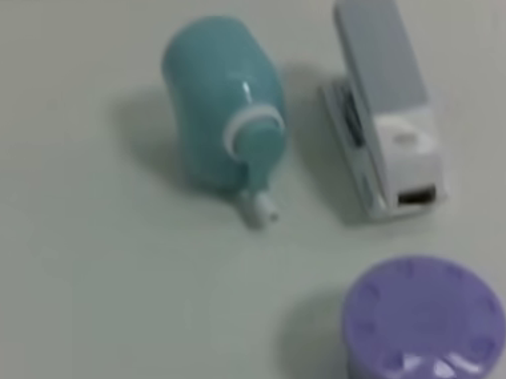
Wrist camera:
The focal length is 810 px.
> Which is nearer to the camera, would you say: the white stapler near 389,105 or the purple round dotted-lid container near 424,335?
the purple round dotted-lid container
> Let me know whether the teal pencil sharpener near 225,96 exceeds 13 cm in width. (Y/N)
N
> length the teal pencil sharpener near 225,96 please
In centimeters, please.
12.6 cm
